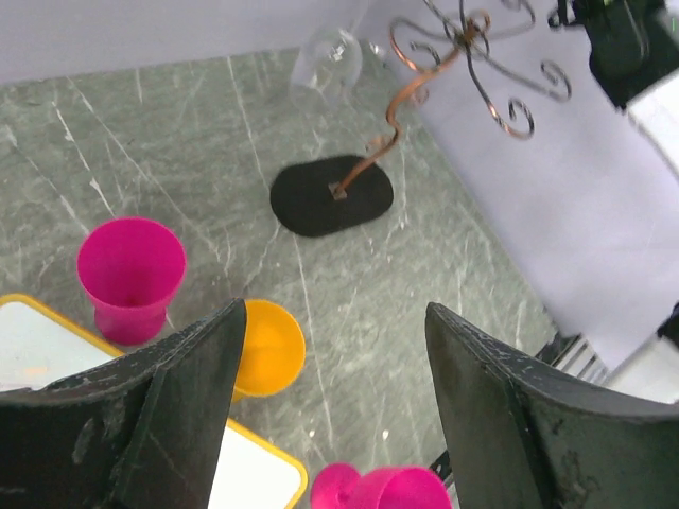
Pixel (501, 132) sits 76.9 centimeters from the camera.
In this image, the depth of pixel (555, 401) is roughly 6.4 centimeters.
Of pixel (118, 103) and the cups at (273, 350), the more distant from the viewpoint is pixel (118, 103).
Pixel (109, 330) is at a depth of 42.9 centimeters.
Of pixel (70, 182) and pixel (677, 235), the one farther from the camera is pixel (677, 235).
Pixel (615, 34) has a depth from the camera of 32.9 centimeters.
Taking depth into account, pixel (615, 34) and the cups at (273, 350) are 40.5 centimeters apart.
